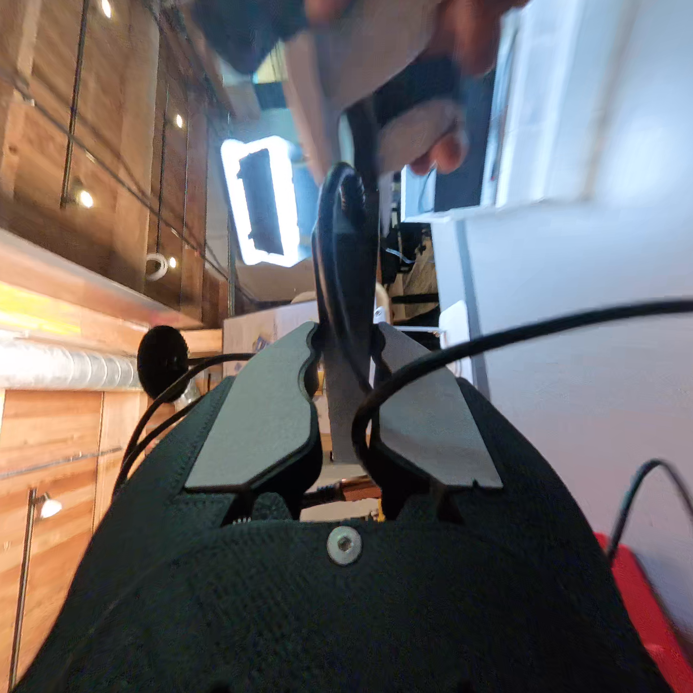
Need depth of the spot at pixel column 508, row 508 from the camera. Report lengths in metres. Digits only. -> 0.059
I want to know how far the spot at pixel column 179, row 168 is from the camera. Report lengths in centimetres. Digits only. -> 451.0
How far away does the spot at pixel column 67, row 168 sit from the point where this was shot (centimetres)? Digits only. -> 268.0
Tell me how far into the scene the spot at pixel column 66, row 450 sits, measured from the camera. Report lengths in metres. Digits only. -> 2.506
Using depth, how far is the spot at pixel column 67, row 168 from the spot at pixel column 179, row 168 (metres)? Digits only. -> 2.143
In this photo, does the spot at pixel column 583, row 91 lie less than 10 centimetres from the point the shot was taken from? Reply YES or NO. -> NO
